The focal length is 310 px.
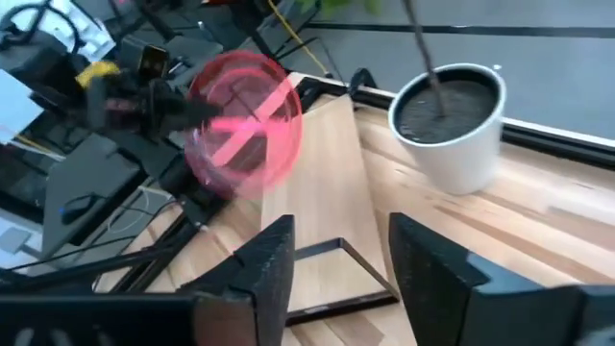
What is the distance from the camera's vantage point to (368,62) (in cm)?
232.3

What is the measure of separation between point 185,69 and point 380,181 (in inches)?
27.45

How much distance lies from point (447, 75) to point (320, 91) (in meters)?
0.39

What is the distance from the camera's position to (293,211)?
20.49 inches

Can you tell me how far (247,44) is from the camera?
3516mm

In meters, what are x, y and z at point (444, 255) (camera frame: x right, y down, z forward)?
(0.031, 0.019, 0.073)

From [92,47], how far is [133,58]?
114.01 inches

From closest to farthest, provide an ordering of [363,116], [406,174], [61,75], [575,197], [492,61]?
[61,75] → [575,197] → [406,174] → [363,116] → [492,61]

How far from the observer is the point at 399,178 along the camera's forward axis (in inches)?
20.21

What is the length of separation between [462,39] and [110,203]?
2089 mm

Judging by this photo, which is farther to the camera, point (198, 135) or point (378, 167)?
point (378, 167)

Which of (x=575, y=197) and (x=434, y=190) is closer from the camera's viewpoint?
(x=575, y=197)

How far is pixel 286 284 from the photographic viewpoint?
3.49 inches

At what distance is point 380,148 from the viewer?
1.881 feet

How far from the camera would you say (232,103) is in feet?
1.28

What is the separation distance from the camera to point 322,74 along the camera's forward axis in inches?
99.32

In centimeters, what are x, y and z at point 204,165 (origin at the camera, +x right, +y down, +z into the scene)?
(-13.7, -1.1, 39.4)

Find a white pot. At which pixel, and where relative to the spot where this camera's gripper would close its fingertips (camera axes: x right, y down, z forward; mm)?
(456,125), offset (160, -76, 258)
